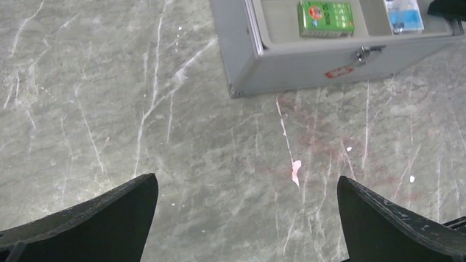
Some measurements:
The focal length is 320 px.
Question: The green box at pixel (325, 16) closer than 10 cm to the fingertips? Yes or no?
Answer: no

